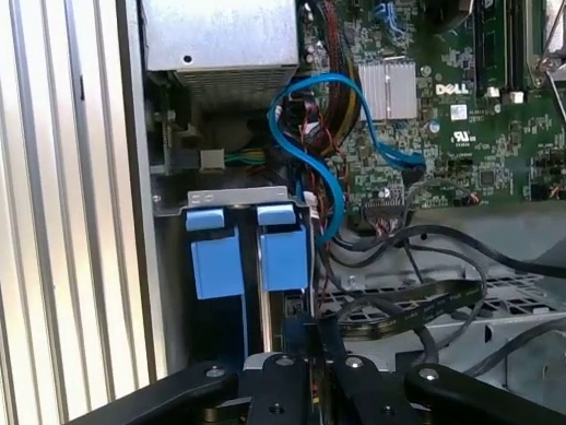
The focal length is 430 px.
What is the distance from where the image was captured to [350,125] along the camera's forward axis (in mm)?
271

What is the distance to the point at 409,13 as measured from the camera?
326mm

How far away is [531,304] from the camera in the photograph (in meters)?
0.293

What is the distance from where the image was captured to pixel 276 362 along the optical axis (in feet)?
0.358

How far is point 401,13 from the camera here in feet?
1.065

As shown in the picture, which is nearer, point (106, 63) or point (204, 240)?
point (204, 240)

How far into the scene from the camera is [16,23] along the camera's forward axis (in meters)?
0.312

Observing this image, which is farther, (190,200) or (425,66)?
(425,66)

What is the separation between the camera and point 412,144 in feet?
1.106

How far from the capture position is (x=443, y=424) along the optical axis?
3.75 inches

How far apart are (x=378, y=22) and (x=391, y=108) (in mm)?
66

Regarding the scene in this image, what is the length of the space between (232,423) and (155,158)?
12.0cm

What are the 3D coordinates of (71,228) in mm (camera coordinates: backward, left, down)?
(-330, 164, 13)

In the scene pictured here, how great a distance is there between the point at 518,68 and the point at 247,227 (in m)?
0.259

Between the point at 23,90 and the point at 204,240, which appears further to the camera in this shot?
the point at 23,90

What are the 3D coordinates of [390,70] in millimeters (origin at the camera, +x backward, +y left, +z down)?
(-323, -80, -106)

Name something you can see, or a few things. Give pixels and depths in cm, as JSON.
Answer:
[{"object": "motherboard", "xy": [471, 98], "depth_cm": 33.9}]

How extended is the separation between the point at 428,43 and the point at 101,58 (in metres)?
0.251
